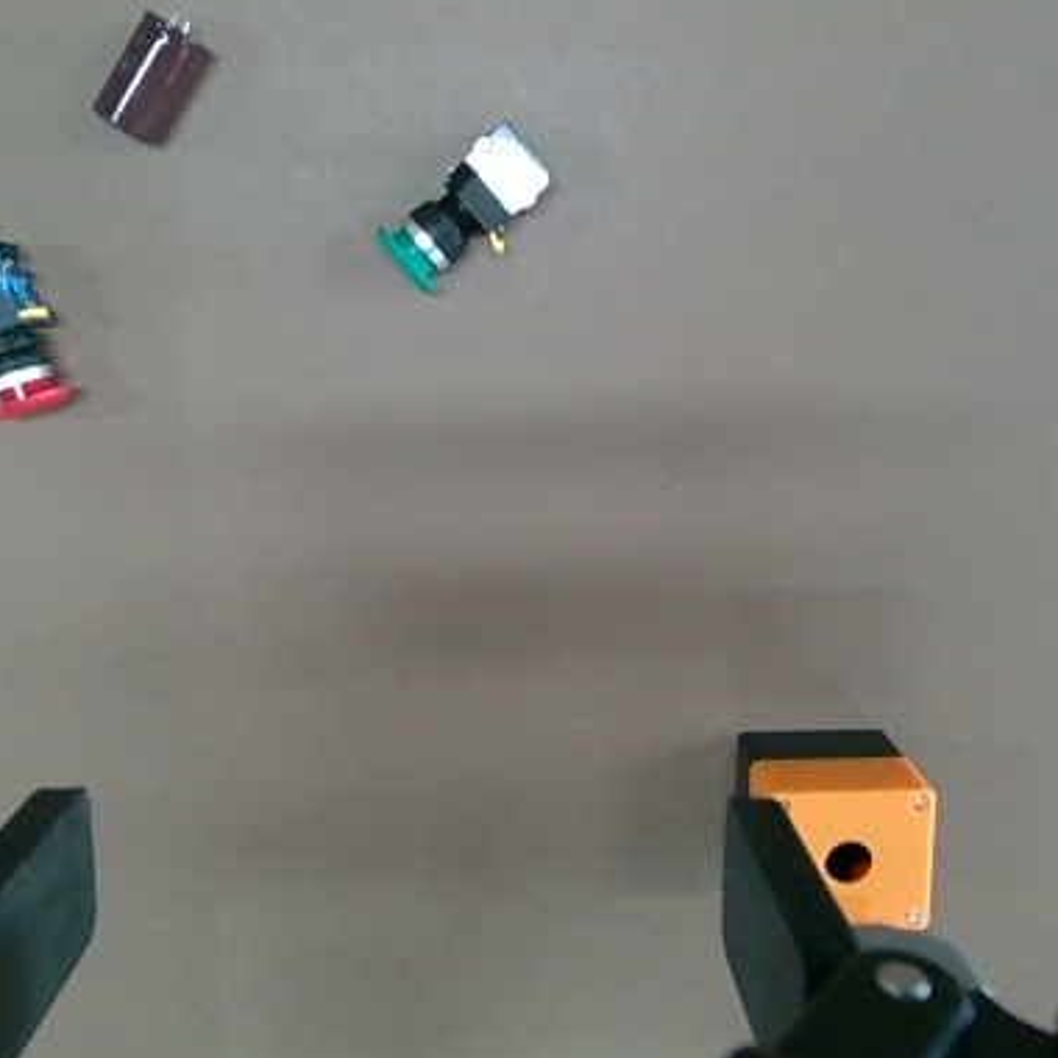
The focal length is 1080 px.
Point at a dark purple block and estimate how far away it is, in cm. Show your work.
Position in the image: (148, 76)
Opposite edges: (121, 132), (186, 25)
Apparent size = √((186 - 121)² + (132 - 25)²) = 125 px
Physical size ≈ 5.5 cm
Distance = focal length · physical size / apparent size = 1080 · 5.5 / 125 = 47.5 cm
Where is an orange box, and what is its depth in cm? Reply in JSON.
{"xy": [842, 828], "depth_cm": 48.9}
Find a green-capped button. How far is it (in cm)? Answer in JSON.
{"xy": [458, 212], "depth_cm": 48.1}
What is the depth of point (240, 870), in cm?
55.9
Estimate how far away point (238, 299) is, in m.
0.51
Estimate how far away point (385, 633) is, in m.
0.54
